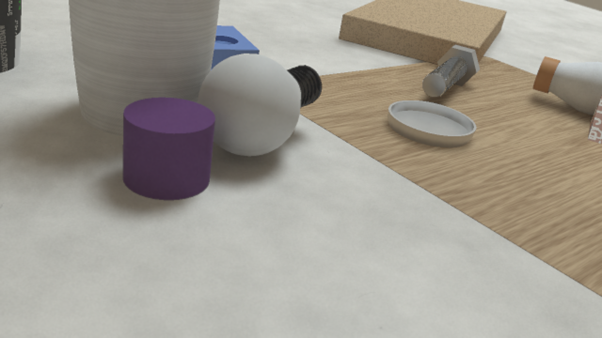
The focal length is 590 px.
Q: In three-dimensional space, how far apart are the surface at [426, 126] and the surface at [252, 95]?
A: 161 mm.
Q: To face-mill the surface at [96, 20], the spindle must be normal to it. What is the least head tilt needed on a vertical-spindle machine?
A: 88°.
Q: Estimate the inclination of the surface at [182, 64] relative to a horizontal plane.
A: 86°.
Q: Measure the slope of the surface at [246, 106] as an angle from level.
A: 70°.
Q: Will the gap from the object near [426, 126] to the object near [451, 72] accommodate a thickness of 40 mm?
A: No.
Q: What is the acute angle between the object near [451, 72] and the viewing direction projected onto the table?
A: 24°.
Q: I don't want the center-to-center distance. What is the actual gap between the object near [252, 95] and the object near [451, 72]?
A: 124 mm.
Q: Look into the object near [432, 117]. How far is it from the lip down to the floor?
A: 7 mm.
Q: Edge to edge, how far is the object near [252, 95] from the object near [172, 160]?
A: 7 mm.
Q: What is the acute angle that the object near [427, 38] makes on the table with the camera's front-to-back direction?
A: 19°.
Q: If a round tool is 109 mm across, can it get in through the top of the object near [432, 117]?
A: No.
